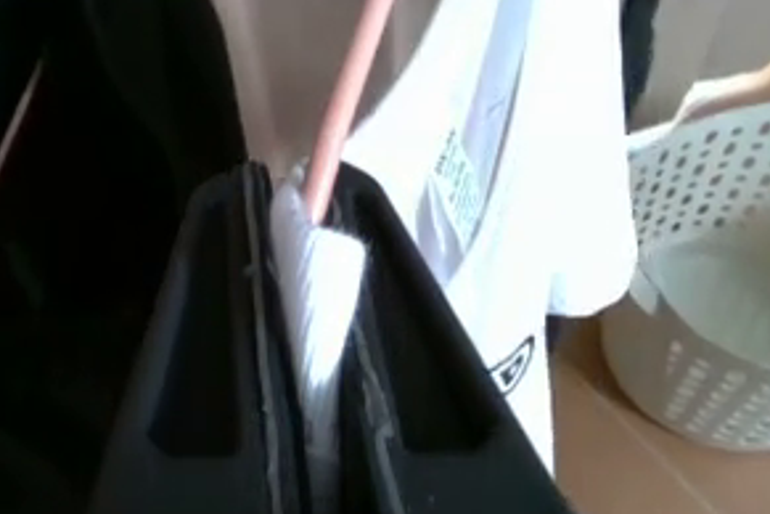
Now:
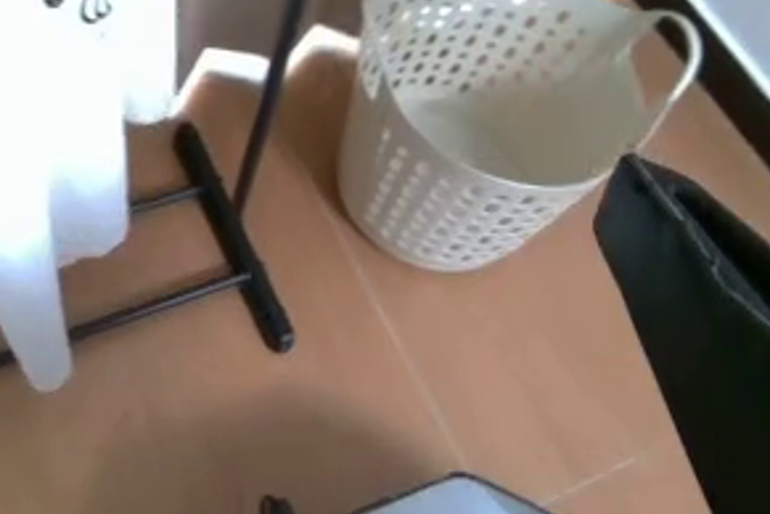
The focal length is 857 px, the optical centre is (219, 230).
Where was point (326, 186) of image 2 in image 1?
[597, 375]
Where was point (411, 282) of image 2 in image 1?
[727, 465]
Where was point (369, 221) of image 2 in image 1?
[670, 417]
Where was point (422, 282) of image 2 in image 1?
[740, 463]
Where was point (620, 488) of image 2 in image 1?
out of view
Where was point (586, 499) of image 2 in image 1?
out of view
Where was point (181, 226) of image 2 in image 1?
hidden
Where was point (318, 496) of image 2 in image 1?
out of view
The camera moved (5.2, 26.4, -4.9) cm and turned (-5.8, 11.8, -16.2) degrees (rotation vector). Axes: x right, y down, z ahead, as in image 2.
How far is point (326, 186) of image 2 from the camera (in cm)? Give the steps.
Same point in image 1: (597, 375)
Lens distortion: small
With the camera's turn undone = (597, 375) rotated by (5.8, -11.8, 16.2) degrees = (361, 350)
Parallax in y = 350 - 186 = 164 px
Pixels from centre = 350 - 230 = 120 px
Depth = (focal length × move down - pixels from centre × move ahead) / parallax = (857 × 26.4 - 120 × (-4.9)) / 164 = (22624.8 - (-588)) / 164 = 23212.8 / 164 = 141.5 cm
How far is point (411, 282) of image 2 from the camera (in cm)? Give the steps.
Same point in image 1: (727, 465)
Lens distortion: too large to triangulate
Depth ≈ 133.3 cm
